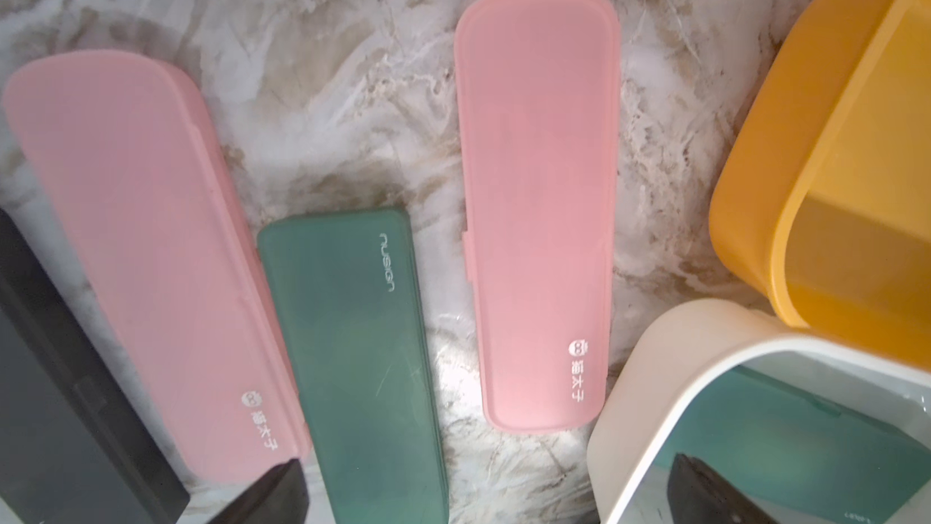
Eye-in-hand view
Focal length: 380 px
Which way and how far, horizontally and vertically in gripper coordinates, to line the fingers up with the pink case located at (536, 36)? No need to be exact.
Right by 1 inch; up by 4 inches
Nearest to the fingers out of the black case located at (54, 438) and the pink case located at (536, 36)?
The pink case
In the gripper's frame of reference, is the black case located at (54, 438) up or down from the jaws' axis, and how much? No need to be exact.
Down by 3 inches
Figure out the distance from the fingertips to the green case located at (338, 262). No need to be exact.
5 inches
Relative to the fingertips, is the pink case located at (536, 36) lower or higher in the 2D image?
Higher
